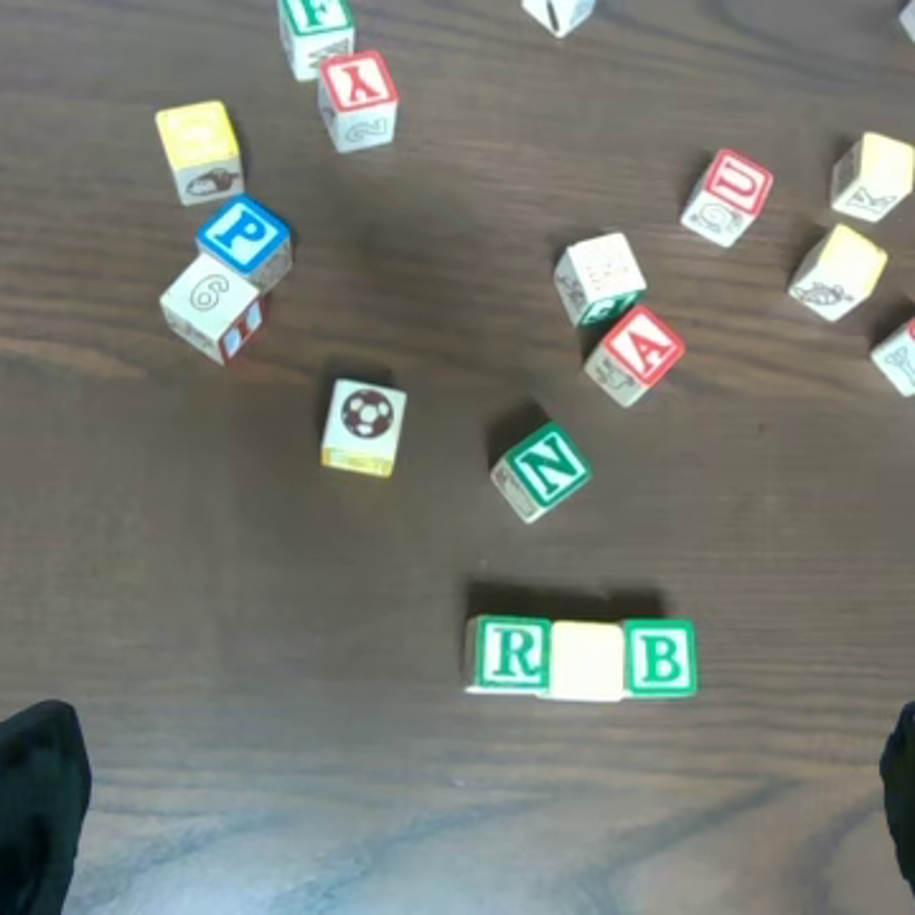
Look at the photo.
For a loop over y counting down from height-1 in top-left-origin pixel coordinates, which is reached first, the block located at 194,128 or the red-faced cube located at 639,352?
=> the red-faced cube
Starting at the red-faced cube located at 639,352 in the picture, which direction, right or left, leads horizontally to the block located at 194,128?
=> left
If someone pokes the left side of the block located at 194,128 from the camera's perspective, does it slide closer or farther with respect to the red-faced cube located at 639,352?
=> closer
